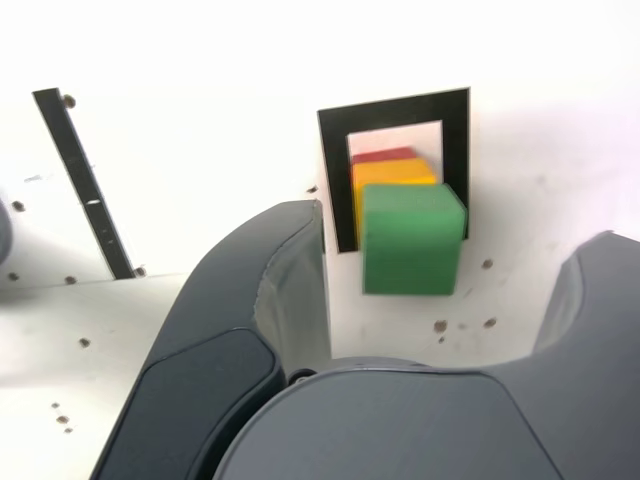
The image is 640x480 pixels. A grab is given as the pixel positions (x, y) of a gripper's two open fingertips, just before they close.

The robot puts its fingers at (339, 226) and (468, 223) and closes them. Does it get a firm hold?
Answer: Yes

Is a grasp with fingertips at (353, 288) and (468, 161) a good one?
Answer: Yes

